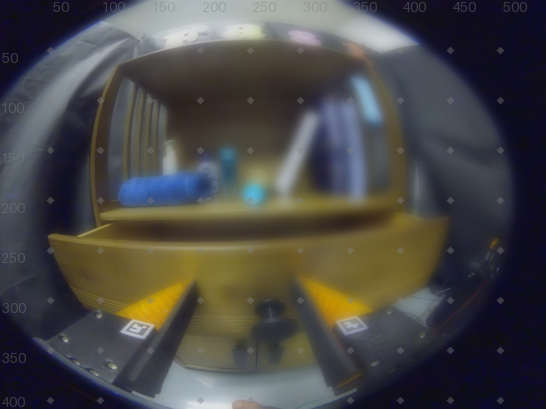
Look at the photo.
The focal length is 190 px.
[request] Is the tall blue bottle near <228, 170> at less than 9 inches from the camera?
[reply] no
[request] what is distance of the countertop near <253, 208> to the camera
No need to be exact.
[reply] Depth: 10 inches.
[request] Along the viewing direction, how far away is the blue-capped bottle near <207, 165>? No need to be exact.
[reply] I'd estimate 19 inches.
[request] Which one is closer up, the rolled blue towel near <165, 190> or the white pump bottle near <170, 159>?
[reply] It's the rolled blue towel.
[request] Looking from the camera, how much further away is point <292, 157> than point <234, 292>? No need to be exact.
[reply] by 11 inches
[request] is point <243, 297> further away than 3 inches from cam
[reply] yes
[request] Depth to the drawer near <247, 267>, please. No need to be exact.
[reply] Close to 5 inches.
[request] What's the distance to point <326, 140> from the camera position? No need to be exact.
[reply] Approximately 16 inches.
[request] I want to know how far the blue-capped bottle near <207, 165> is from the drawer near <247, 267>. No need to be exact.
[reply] About 17 inches apart.
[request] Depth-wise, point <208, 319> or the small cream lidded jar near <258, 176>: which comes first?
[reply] It's point <208, 319>.
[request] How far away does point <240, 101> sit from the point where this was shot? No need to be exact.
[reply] Looks like 21 inches.
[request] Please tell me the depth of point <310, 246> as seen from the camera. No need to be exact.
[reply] I'd estimate 6 inches.
